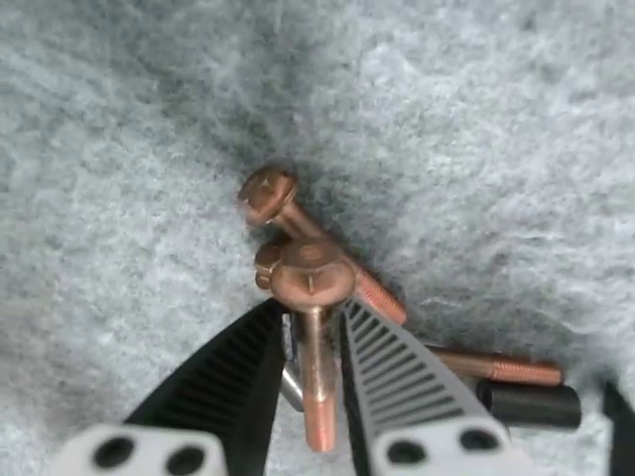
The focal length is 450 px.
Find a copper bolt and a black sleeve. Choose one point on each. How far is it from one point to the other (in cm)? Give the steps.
Copper bolt: at (316, 349), depth ≈ 12.1 cm
Black sleeve: at (531, 405), depth ≈ 17.2 cm
Difference in the image plane ≈ 8.9 cm
Depth difference = 17.2 - 12.1 = 5.1 cm
Total distance = √(difference in the image plane² + depth difference²) = √(8.9² + 5.1²) = 10.3 cm
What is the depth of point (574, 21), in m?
0.11
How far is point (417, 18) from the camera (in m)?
0.12
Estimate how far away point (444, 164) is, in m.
0.13
